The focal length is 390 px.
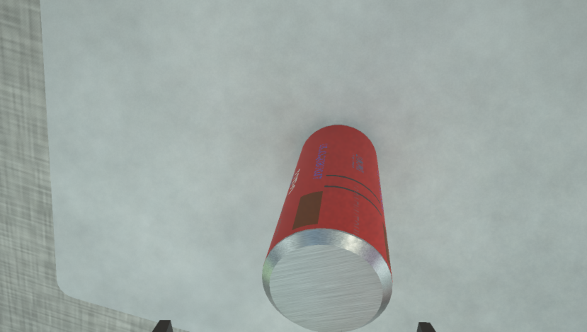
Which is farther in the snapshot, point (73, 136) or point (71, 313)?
point (71, 313)

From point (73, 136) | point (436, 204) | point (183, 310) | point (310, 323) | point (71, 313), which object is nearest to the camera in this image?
point (310, 323)

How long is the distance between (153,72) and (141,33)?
0.026 metres

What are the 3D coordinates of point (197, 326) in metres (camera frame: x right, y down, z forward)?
(-0.091, 0.152, 0.367)

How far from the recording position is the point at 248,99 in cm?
26.7

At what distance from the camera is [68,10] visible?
259mm

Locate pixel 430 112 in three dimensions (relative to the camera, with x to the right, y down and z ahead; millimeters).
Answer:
(89, -35, 253)

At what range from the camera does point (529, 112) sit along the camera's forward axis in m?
0.244

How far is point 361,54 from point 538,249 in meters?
0.191

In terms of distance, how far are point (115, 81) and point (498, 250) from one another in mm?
304

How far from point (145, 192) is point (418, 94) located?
220mm

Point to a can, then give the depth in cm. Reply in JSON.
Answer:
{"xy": [331, 237], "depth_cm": 14.6}

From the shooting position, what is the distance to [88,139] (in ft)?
0.980

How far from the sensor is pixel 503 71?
23.6 centimetres

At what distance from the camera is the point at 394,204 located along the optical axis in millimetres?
284

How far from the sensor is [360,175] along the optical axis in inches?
7.79

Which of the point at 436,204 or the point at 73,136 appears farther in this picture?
the point at 73,136

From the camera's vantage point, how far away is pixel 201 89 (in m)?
0.269
